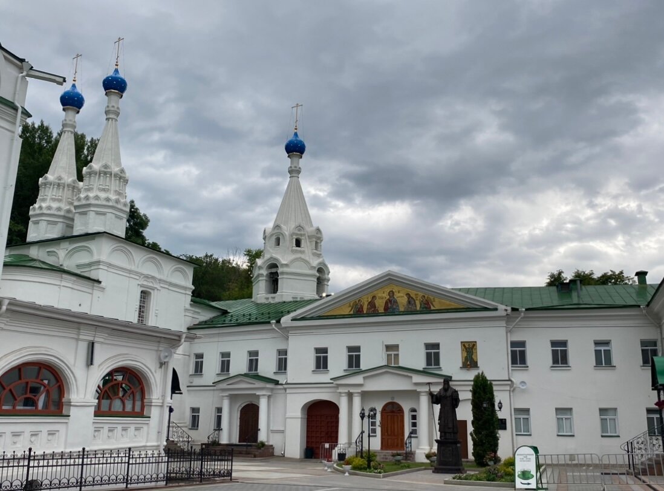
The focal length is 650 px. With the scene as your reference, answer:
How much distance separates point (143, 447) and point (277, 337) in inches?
679

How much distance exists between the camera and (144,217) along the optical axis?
4969cm

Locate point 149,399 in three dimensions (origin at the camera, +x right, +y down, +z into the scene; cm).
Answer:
(-516, 436, 1841)

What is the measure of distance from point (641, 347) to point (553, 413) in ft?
15.6

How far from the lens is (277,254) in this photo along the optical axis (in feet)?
139

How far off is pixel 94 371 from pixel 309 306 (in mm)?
17525

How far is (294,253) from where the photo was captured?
4206cm

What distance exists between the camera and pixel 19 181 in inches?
1756

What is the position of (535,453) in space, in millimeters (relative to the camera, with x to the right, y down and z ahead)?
(5149, 5271, 16453)

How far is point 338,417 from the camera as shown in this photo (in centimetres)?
3262

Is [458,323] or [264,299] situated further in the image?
[264,299]

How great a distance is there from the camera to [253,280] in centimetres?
4300

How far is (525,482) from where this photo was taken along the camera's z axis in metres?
16.6

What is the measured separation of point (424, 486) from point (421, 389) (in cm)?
1126

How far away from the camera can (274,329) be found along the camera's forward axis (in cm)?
3500

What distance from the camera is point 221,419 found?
115ft

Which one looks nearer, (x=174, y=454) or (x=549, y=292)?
(x=174, y=454)

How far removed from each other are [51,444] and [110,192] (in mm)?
18504

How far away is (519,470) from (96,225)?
22.5 m

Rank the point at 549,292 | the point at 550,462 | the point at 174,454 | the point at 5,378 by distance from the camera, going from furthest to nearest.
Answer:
the point at 549,292
the point at 550,462
the point at 174,454
the point at 5,378

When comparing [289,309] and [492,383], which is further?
[289,309]

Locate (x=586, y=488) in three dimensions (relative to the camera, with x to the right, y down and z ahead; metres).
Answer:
(6.56, 6.26, 16.73)

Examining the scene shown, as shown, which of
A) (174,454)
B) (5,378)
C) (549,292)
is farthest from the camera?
(549,292)
